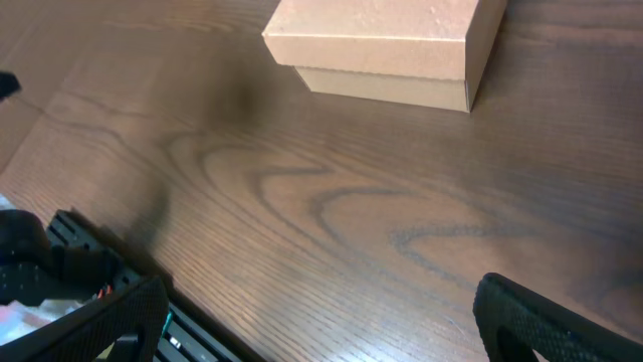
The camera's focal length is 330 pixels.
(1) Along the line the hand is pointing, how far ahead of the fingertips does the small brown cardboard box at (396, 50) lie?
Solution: 0.214 meters
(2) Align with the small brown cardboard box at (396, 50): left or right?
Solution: right
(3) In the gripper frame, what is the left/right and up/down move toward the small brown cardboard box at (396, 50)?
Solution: 0.062 meters to the right and 0.057 meters up
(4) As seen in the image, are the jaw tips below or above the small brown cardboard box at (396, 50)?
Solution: below
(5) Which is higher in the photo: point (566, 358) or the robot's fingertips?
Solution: the robot's fingertips
